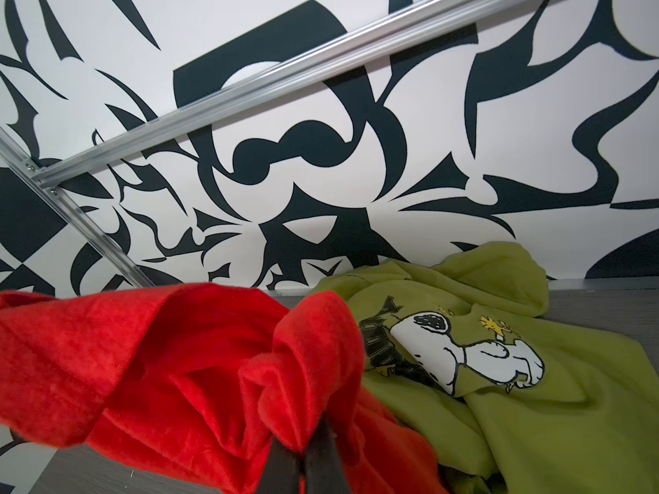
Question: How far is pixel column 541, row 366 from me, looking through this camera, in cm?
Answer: 33.3 centimetres.

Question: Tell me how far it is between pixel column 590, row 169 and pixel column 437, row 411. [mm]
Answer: 342 millimetres.

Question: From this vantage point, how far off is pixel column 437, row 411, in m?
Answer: 0.327 metres.

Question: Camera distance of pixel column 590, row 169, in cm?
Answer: 38.6 centimetres.

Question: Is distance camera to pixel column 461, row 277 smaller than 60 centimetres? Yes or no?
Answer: Yes.

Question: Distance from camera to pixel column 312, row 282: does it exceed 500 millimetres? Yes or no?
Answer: Yes.

